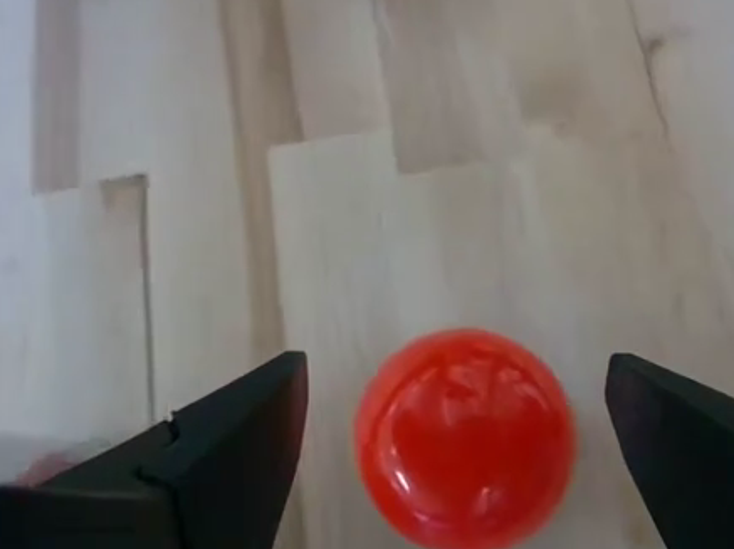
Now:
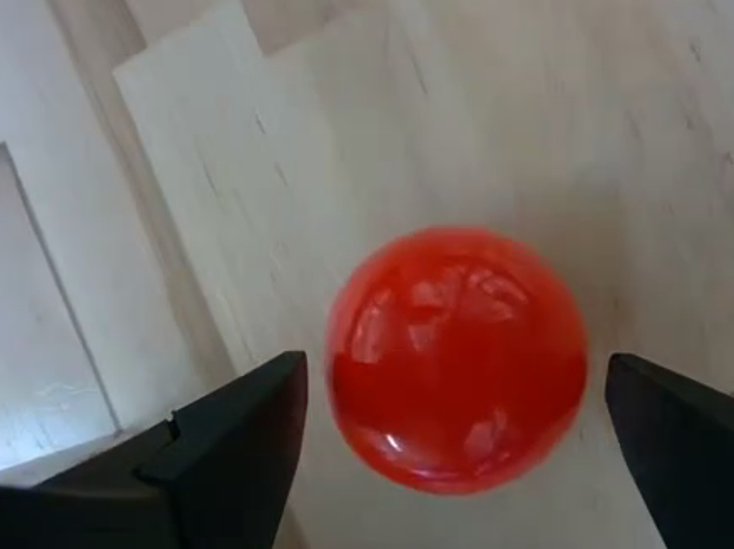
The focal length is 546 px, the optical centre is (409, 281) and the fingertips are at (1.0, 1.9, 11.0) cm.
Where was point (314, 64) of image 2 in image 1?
[439, 191]
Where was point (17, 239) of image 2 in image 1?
[122, 255]
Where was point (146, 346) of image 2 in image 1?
[213, 372]
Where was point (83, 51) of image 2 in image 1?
[247, 127]
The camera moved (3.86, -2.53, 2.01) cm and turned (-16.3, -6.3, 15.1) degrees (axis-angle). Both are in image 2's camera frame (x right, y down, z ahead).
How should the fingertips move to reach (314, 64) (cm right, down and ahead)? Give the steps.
Match in image 1: (439, 191)
Lens distortion: small
With the camera's turn undone = (439, 191) rotated by (16.3, 6.3, -15.1) degrees = (456, 5)
Parallax in x = 456 − 314 = 142 px
Pixels from centre = 456 − 409 = 47 px
Depth = (focal length × move right − pixels from centre × move ahead) ÷ parallax = (546 × 3.86 − 47 × 2.01) ÷ 142 = (2107.56 − 94.47) ÷ 142 = 2013.09 ÷ 142 = 14.2 cm
Right of the camera = (x − centre x) × depth ÷ focal length = (314 − 409) × 14.2 ÷ 546 = -2.5 cm
Down from the camera = (y − centre y) × depth ÷ focal length = (64 − 281) × 14.2 ÷ 546 = -5.6 cm
Offset = (right, down, depth) − fingertips = (-2.5, -5.6, 14.2) − (1.0, 1.9, 11.0) = (-3.5, -7.5, 3.2) cm
Between the fingers? no
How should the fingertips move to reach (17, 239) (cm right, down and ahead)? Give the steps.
Match in image 1: (122, 255)
Lens distortion: small
With the camera's turn undone = (122, 255) rotated by (16.3, 6.3, -15.1) degrees = (169, 169)
Parallax in x = 169 − 17 = 152 px
Pixels from centre = 169 − 409 = -240 px
Depth = (focal length × move right − pixels from centre × move ahead) ÷ parallax = (546 × 3.86 − (-240) × 2.01) ÷ 152 = (2107.56 − (-482.4)) ÷ 152 = 2589.96 ÷ 152 = 17.0 cm
Right of the camera ≈ -12.4 cm
Down from the camera ≈ -1.3 cm
Offset = (right, down, depth) − fingertips = (-12.4, -1.3, 17.0) − (1.0, 1.9, 11.0) = (-13.4, -3.2, 6.0) cm
Between the fingers? no
